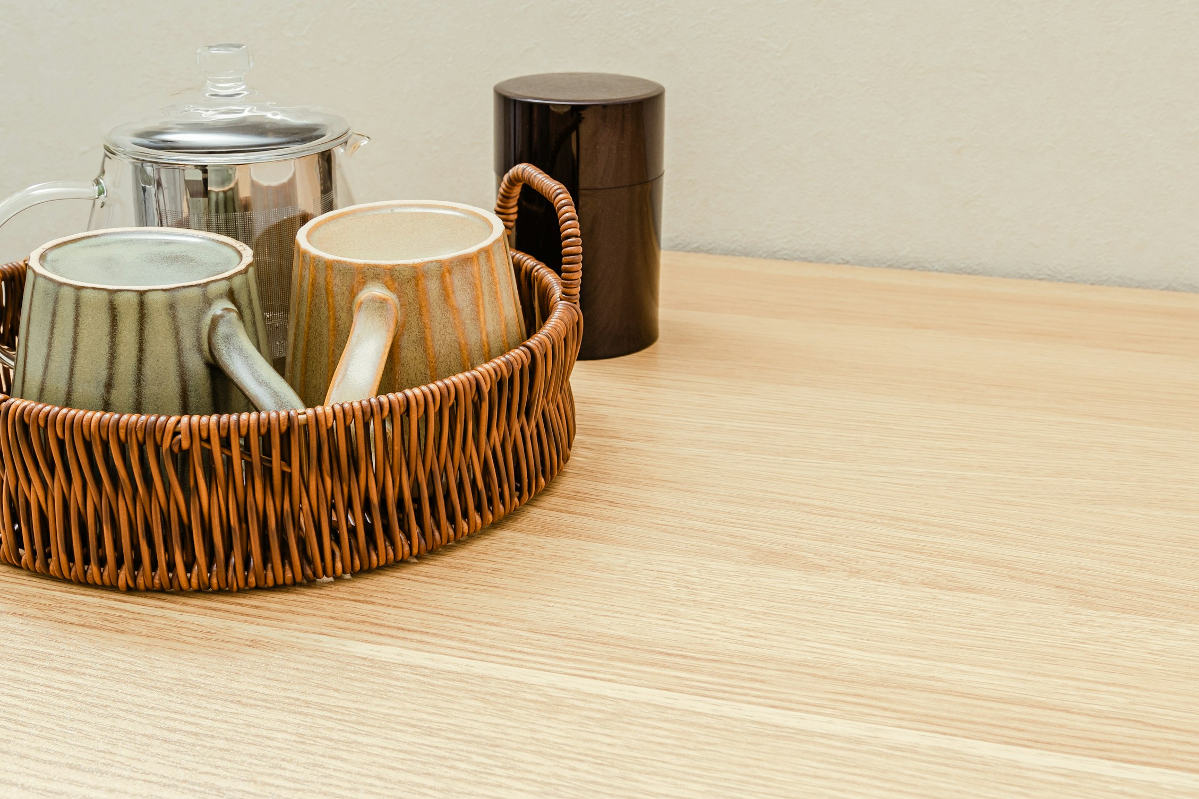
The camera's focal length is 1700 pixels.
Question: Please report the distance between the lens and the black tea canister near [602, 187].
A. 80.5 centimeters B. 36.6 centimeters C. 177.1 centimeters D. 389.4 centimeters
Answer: A.

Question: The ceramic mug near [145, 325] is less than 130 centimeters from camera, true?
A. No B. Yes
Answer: B.

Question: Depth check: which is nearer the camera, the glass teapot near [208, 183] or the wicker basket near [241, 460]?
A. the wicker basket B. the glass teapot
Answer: A.

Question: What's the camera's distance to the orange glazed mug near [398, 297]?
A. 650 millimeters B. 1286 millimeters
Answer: A.

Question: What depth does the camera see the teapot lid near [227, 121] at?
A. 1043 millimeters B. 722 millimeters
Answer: B.

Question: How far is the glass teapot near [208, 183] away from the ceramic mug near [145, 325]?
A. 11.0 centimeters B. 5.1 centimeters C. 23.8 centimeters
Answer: A.

